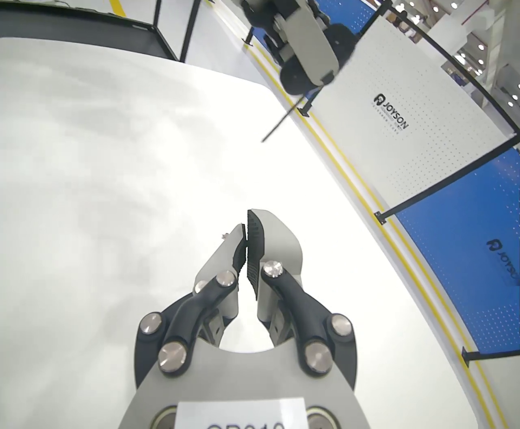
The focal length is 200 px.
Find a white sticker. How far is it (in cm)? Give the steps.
Pixel: (269, 413)
Edges: (176, 413), (306, 413)
Span in the image = 306 - 176 = 130 px
True span ≈ 3.2 cm
Depth = focal length * true span / span in the image = 200 * 3.2 / 130 = 4.9 cm
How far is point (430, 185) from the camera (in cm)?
113.6
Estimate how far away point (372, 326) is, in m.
0.306
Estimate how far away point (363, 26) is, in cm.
109.1
